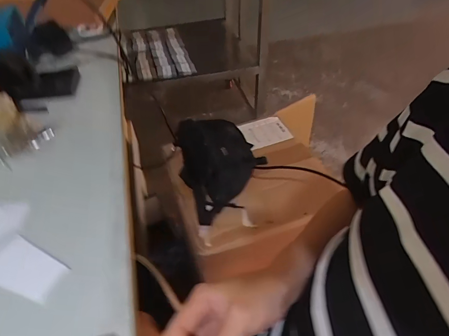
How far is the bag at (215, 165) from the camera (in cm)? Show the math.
Opposite edges: (210, 119), (210, 225)
Actual size ≈ 25.3 cm
Size in the image = 225 − 119 = 106 px
Focal length ≈ 310 px
Distance from the camera = focal length × actual size ÷ size in the image = 310 × 25.3 ÷ 106 = 74.0 cm
